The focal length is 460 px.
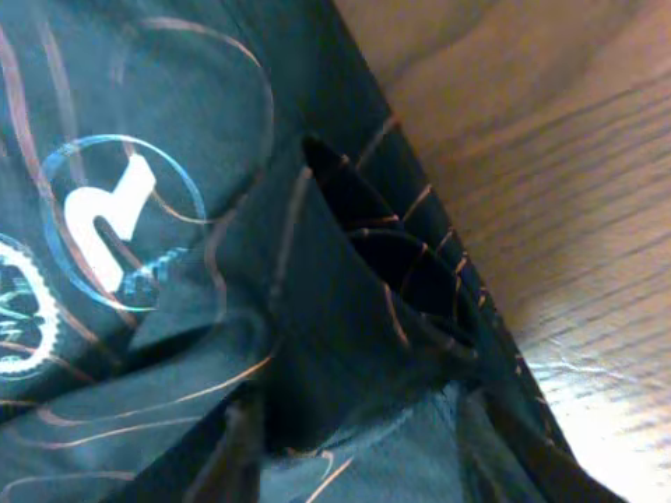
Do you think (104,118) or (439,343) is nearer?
(439,343)

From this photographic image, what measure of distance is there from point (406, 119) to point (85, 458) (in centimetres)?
12.0

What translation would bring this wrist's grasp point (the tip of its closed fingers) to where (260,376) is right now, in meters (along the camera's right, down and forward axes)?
(-0.020, -0.008, 0.004)

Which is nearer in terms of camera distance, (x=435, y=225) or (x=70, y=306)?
(x=435, y=225)

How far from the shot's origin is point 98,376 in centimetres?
11.9

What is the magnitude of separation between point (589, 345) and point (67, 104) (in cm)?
12.9

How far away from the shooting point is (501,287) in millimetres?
98

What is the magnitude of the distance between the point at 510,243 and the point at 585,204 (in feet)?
0.054

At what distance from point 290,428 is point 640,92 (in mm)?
97

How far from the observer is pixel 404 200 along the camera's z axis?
0.093 metres

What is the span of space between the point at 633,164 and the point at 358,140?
5.5 centimetres

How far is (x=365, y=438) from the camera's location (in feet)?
0.320

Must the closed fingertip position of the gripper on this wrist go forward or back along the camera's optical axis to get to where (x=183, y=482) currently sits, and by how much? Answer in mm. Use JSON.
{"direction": "back", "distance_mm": 36}

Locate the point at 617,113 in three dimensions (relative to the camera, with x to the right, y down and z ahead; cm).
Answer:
(5.5, -2.7, 8.5)

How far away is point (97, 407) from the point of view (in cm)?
11.8

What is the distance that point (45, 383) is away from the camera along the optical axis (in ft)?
0.412

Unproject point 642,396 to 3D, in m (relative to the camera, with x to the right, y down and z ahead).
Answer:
(0.068, 0.032, 0.096)

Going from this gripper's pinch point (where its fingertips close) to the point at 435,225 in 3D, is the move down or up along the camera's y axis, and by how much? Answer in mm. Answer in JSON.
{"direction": "up", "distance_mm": 40}

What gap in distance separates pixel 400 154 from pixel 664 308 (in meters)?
0.064

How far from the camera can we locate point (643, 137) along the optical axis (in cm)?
8.5

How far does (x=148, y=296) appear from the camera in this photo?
11.2cm

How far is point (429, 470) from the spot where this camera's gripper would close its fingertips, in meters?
0.023

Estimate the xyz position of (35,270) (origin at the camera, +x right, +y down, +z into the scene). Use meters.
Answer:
(-0.077, 0.005, 0.119)

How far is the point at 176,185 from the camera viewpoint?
4.09 inches
